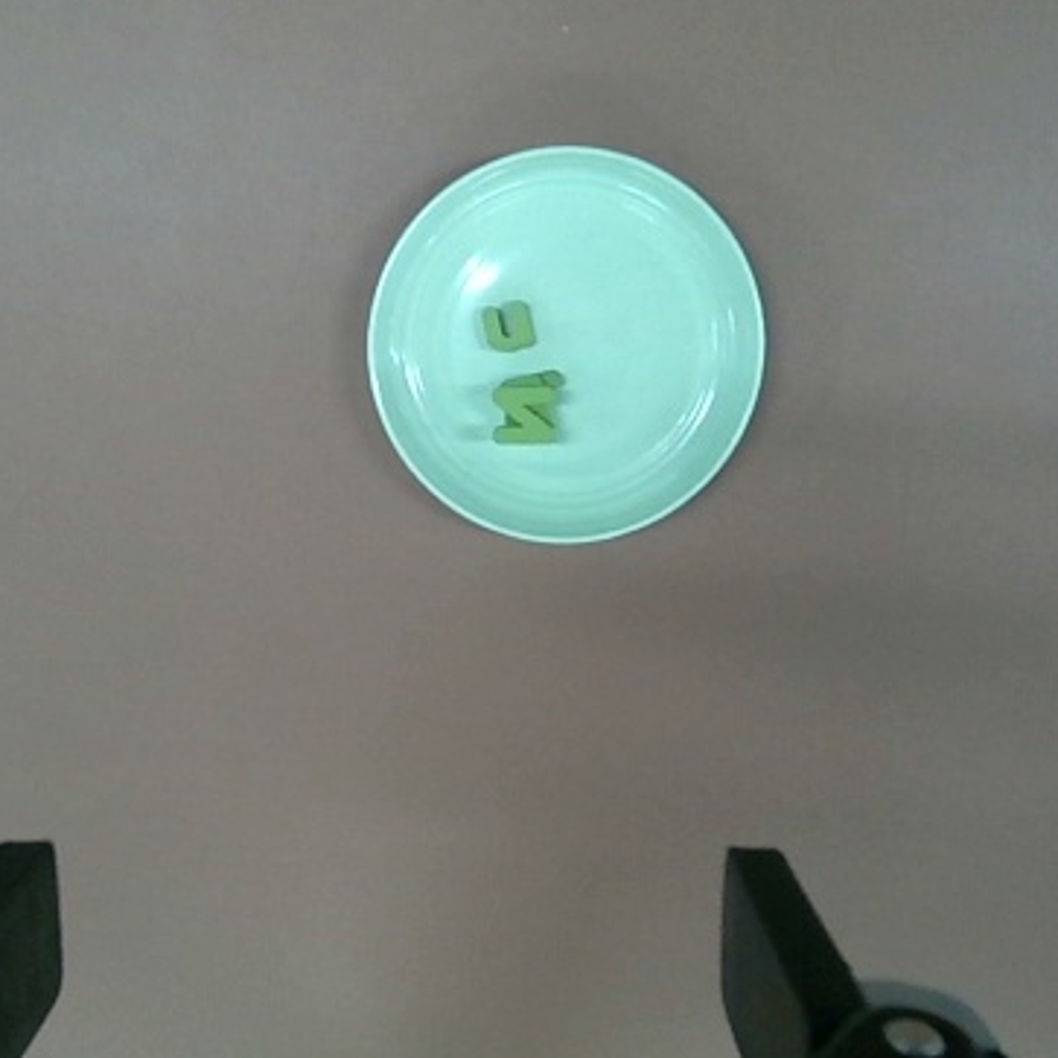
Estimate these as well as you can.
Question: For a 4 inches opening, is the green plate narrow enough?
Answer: nope

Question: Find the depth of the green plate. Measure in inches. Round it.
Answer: 23

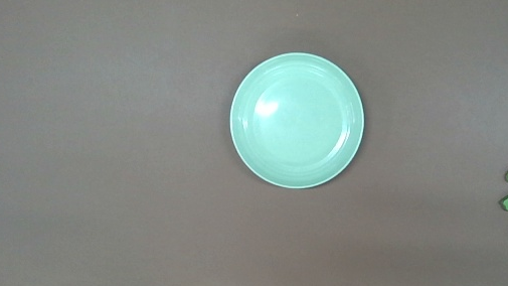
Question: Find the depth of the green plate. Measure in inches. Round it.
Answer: 24

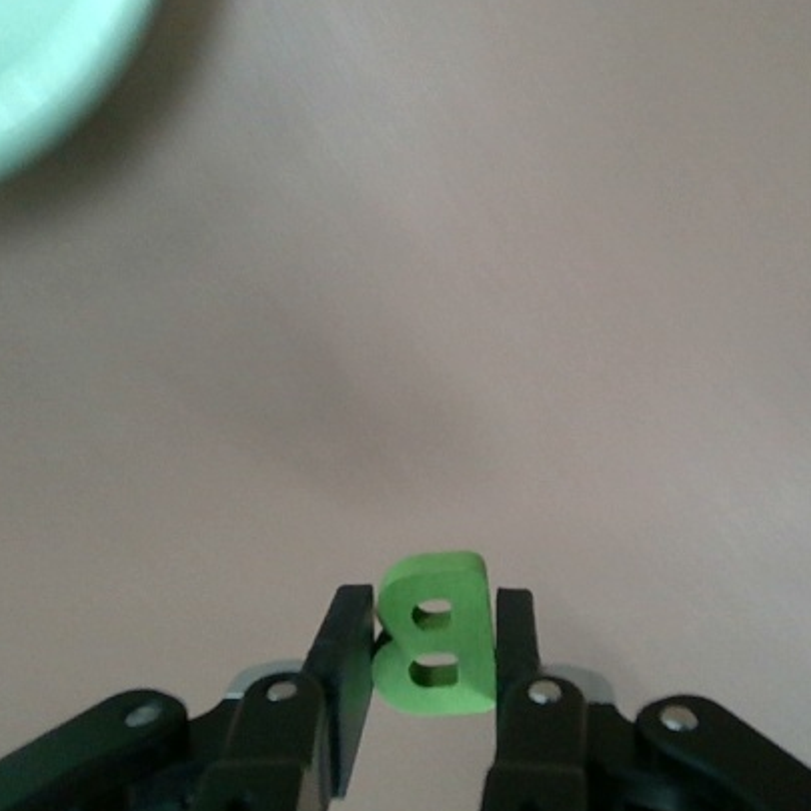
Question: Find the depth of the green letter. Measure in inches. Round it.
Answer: 6

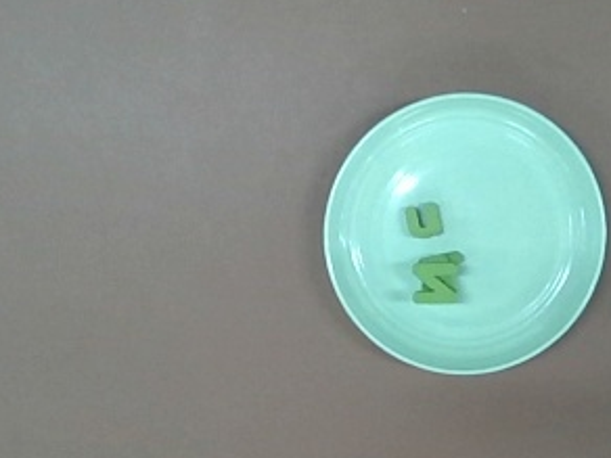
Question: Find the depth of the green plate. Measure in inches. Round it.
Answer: 23

